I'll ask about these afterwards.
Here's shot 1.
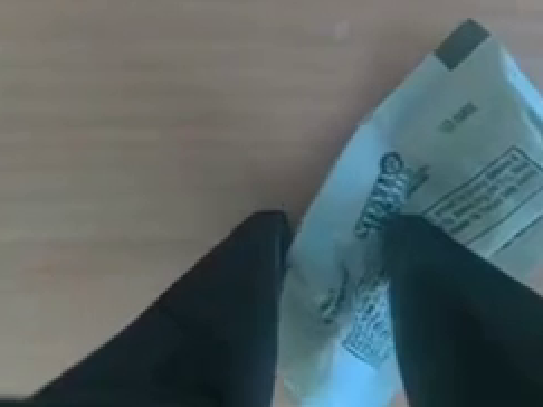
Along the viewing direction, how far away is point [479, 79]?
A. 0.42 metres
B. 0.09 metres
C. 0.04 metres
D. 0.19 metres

B.

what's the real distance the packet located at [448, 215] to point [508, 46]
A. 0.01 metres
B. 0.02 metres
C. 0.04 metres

B.

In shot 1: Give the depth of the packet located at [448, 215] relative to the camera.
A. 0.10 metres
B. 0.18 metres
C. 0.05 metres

A.

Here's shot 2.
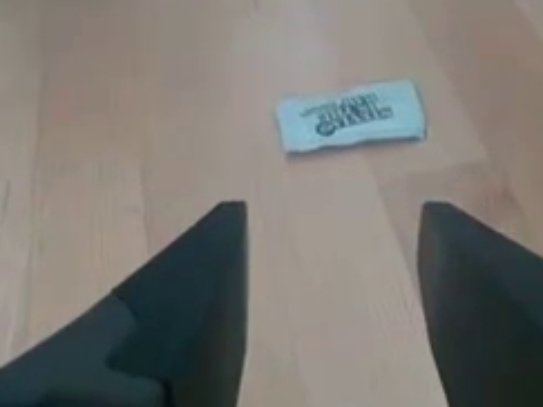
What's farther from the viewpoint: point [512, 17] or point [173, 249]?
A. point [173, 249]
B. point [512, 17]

B.

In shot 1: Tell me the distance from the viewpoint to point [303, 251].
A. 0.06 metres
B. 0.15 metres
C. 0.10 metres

C.

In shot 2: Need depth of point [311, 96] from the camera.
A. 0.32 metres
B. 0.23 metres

A.

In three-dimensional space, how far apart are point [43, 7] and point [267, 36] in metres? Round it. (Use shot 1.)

0.03 metres.

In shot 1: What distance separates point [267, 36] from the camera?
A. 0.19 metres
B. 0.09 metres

B.

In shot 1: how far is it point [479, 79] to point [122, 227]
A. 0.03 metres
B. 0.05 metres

B.

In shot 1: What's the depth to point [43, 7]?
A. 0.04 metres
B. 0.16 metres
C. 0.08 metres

C.

